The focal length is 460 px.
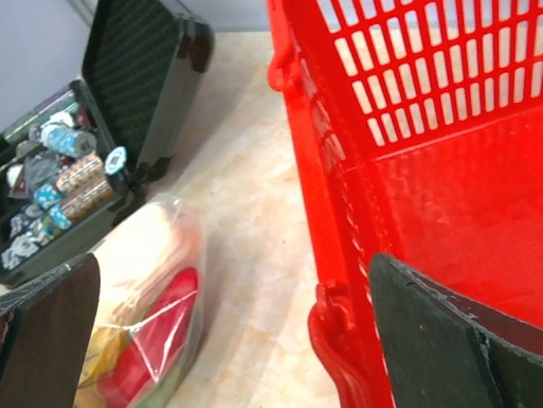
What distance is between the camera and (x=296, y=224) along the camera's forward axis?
51.2 cm

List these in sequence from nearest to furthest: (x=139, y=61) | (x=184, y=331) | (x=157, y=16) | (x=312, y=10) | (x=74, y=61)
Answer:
(x=312, y=10) < (x=184, y=331) < (x=157, y=16) < (x=139, y=61) < (x=74, y=61)

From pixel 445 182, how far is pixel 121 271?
32.5 cm

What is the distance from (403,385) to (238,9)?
2.471 feet

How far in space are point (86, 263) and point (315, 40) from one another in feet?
1.038

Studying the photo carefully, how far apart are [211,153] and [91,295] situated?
0.501 m

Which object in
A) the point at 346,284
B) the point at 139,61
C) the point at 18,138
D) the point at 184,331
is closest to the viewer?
the point at 346,284

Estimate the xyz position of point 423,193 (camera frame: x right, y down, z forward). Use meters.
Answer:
(0.153, -0.011, 0.468)

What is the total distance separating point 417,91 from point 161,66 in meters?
0.304

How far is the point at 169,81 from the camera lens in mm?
494

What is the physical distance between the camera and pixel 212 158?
61.8 cm

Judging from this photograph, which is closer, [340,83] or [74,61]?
[340,83]

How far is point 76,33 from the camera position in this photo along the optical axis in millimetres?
928

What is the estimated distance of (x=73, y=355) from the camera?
12.1 centimetres

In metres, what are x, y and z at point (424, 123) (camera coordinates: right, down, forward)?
(0.158, -0.083, 0.480)

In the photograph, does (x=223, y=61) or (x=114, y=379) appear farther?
(x=223, y=61)

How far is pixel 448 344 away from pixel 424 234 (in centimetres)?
36.7

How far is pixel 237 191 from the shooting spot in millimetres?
568

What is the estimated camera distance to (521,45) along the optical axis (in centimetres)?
45.8

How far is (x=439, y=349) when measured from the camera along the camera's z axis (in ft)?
0.326

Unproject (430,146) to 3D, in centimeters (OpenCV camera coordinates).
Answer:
(16.8, -6.1, 49.5)

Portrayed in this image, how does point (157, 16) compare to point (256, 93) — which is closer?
point (157, 16)

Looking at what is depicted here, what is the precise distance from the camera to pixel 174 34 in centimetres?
53.3
